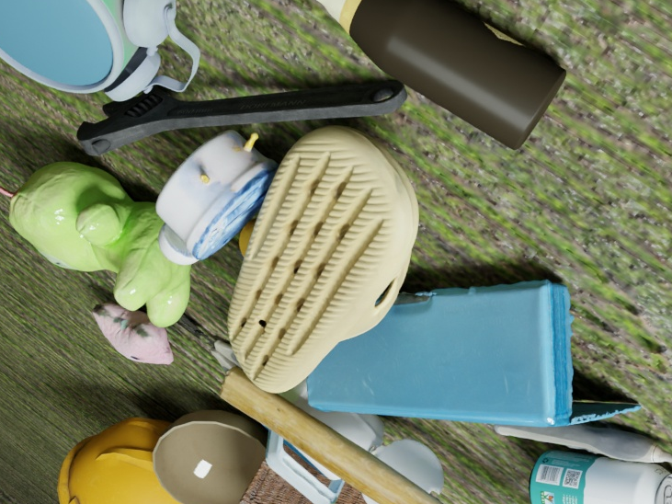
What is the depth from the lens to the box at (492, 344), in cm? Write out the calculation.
Edges: (307, 402), (638, 404)
True span across the view ~ 24.2 cm
Span in pixels = sqrt((638 - 307)**2 + (404 - 402)**2) = 331 px
Focal length ~ 840 px
Distance from the camera = focal length * true span / span in pixels = 840 * 24.2 / 331 = 61.4 cm
